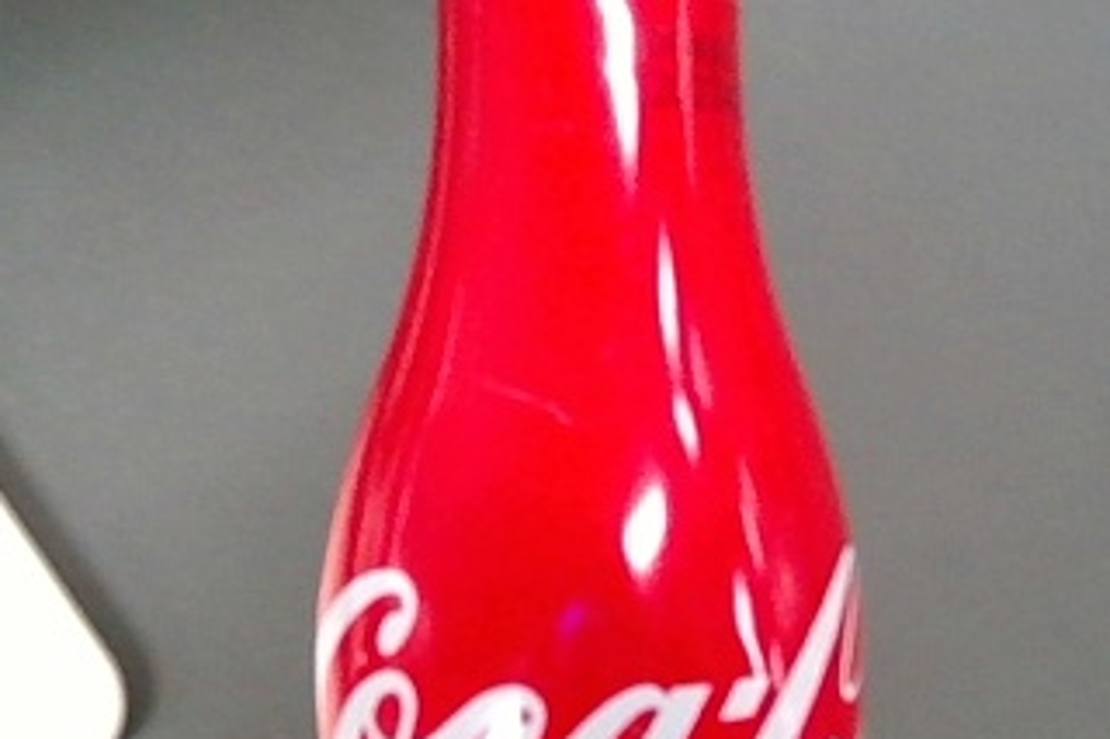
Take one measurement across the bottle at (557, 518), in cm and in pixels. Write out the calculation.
True size: about 4.3 cm
Edge pixels: (338, 518), (844, 518)
Size in pixels = 844 - 338 = 506 px
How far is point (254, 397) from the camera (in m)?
0.48
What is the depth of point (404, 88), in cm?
45.1
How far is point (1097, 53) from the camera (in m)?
0.47
